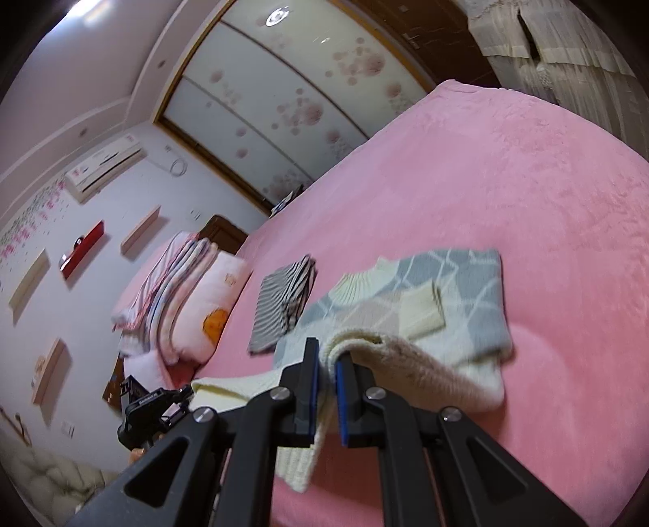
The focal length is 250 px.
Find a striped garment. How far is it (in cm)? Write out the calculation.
Location: (287, 288)
Edge pixels: (260, 352), (296, 261)
Size in pixels = √((296 − 260)² + (352 − 261)²) = 98 px
Actual size ≈ 29.9 cm
Distance from the camera = focal length × actual size / size in pixels = 250 × 29.9 / 98 = 76.3 cm
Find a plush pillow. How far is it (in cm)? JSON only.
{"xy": [201, 319], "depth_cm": 104.2}
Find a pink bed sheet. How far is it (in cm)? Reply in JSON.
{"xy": [506, 171], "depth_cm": 34.9}
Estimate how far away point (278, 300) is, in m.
0.707
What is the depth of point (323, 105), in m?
1.787
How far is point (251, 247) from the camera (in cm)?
188.5
